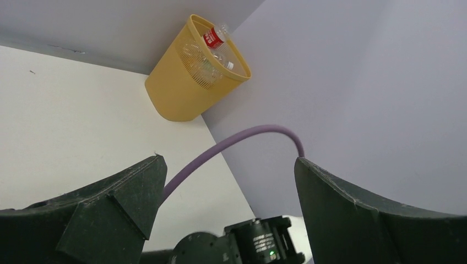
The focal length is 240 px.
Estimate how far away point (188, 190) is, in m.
0.734
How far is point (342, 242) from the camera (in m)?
0.081
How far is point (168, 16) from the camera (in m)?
0.772
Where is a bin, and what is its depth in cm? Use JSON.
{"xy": [187, 82], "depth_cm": 74.3}
